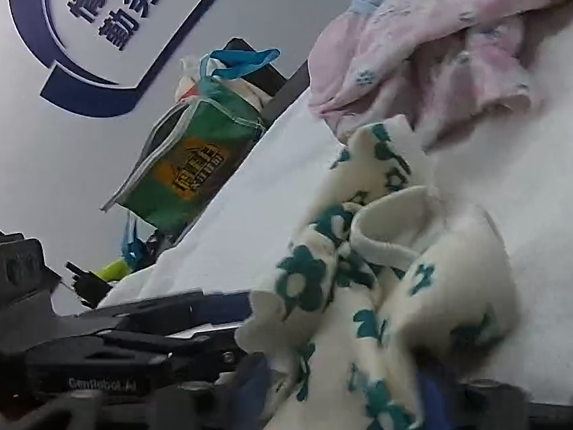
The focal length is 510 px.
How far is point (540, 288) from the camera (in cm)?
15.5
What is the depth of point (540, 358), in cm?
13.8
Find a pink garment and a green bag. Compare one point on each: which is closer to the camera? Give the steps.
Pink garment: at (432, 56), depth ~ 25.5 cm
Green bag: at (192, 150), depth ~ 82.9 cm
Compare the depths: 25.5 < 82.9
Answer: pink garment
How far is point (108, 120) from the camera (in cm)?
277.3
